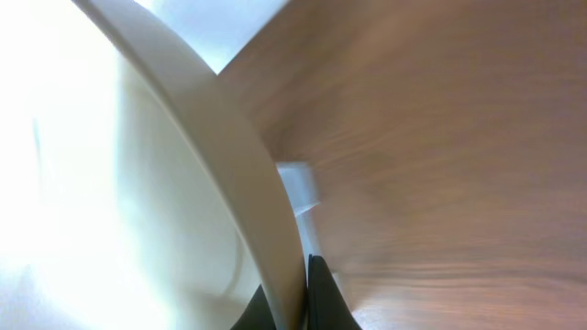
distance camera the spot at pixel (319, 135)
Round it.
Close to 17 inches.
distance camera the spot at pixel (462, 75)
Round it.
Close to 11 inches.
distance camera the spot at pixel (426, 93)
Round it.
Close to 12 inches.
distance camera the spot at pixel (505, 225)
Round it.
Close to 11 inches.
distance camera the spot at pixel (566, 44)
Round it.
Close to 9 inches.
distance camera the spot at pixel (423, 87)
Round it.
Close to 12 inches.
